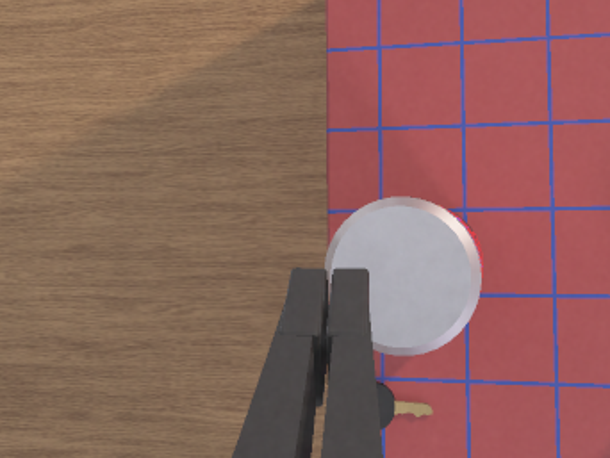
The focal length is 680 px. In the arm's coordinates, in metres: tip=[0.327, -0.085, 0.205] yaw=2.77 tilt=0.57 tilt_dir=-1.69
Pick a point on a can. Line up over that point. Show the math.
Can: pixel (411, 271)
Where the gripper would land: (401, 267)
Error right in the image ≈ 0.004 m
Error up in the image ≈ -0.002 m
Image right, in the arm's axes = (cos(yaw), sin(yaw)) = (cos(2.77), sin(2.77)) = (-0.932, 0.363)
Image up, in the arm's axes = (-sin(yaw), cos(yaw)) = (-0.363, -0.932)
Move = error right × image right + error up × image up = 0.004 × (-0.932, 0.363) + (-0.002) × (-0.363, -0.932) = (-0.003, 0.003) m
Target = tip + move = (0.327, -0.085) + (-0.003, 0.003) = (0.324, -0.082) m
Distance to move = √((-0.003)² + 0.003²) = 0.004 m
Lined up already (within 0.02 m)? 0.004 < 0.02, so yes
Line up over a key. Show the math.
Key: pixel (396, 407)
Where the gripper would land: (401, 267)
Error right in the image ≈ -0.017 m
Error up in the image ≈ -0.088 m
Image right, in the arm's axes = (cos(yaw), sin(yaw)) = (cos(2.77), sin(2.77)) = (-0.932, 0.363)
Image up, in the arm's axes = (-sin(yaw), cos(yaw)) = (-0.363, -0.932)
Move = error right × image right + error up × image up = -0.017 × (-0.932, 0.363) + (-0.088) × (-0.363, -0.932) = (0.048, 0.076) m
Target = tip + move = (0.327, -0.085) + (0.048, 0.076) = (0.375, -0.009) m
Distance to move = √(0.048² + 0.076²) = 0.090 m
Lined up already (within 0.02 m)? 0.090 ≥ 0.02, so no
